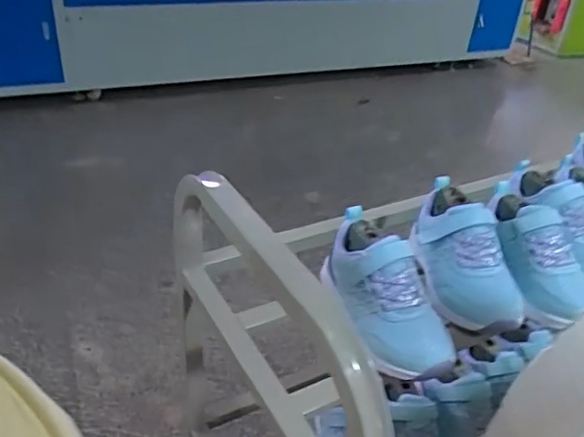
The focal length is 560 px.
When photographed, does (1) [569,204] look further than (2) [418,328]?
Yes

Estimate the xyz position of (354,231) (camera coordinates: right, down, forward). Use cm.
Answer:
(5.4, 1.1, 48.5)

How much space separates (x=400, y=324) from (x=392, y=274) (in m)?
0.04

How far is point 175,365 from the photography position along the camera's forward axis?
6.007 feet

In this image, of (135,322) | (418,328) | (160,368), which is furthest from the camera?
(135,322)

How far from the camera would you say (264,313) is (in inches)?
19.00

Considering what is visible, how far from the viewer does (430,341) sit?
0.42 meters

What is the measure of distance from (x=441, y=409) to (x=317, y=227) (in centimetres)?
25.7

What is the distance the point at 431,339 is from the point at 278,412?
0.414ft

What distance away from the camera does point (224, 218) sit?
0.39 metres

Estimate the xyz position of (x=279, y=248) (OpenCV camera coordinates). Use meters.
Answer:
(-0.008, 0.019, 0.353)

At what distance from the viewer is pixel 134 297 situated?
7.026ft

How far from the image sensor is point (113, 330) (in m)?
1.92

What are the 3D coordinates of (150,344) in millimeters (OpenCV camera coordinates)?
(-471, 420, 1864)

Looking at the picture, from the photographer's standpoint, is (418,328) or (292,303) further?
(418,328)

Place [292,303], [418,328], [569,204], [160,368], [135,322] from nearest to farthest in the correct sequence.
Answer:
[292,303]
[418,328]
[569,204]
[160,368]
[135,322]

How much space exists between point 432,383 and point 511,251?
0.710ft

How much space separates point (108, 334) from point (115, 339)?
4.5cm

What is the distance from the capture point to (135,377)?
1762 mm

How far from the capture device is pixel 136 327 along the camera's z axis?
6.381ft

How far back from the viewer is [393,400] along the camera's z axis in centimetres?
62.6

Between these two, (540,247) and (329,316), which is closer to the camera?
(329,316)

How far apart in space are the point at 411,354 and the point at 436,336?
0.92 inches
